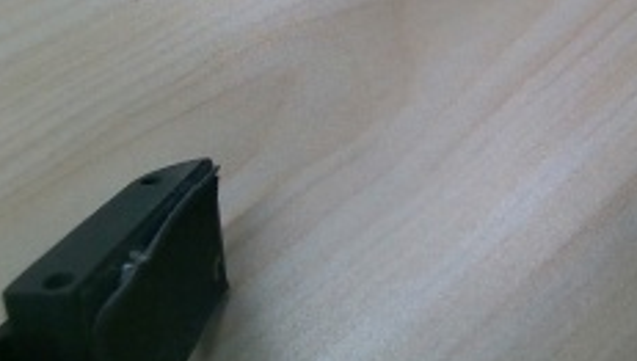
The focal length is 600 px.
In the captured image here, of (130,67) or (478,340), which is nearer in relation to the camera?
(478,340)

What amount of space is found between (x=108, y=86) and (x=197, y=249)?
5.9 centimetres

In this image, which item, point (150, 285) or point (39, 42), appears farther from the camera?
point (39, 42)

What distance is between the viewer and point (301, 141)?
117mm

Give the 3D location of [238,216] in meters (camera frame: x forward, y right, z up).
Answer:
(0.112, -0.014, -0.006)

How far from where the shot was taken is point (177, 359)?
8.0 centimetres

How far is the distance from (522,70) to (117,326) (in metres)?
0.09

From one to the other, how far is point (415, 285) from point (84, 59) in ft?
0.27

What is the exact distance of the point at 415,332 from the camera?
99 mm

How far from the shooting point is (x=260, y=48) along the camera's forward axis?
5.04 inches

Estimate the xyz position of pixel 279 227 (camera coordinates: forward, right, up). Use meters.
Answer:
(0.110, -0.007, -0.008)

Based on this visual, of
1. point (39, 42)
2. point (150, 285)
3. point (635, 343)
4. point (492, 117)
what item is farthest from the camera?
point (39, 42)

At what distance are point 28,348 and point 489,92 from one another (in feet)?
0.29

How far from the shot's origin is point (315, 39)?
0.13 meters

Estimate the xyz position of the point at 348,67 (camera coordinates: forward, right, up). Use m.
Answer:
(0.123, 0.006, 0.023)

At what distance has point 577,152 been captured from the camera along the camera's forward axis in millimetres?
109

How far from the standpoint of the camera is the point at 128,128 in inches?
4.85

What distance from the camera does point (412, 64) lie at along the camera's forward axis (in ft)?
0.40

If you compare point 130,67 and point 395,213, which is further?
point 130,67

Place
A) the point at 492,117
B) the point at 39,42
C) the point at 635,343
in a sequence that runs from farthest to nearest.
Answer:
the point at 39,42 > the point at 492,117 > the point at 635,343

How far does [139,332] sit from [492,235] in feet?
0.20

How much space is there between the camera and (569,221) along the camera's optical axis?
0.10 metres

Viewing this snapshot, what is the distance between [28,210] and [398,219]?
0.07 metres
